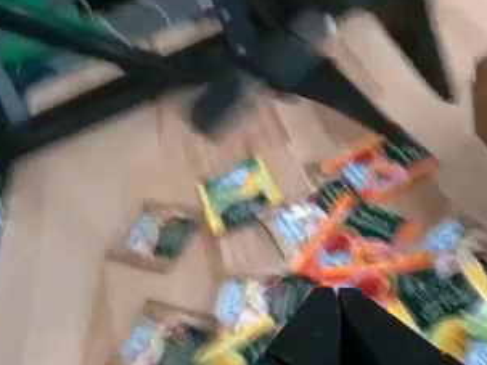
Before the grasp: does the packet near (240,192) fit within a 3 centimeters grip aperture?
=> No.
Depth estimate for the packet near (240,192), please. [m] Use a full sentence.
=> The packet near (240,192) lies at roughly 0.455 meters from the camera.
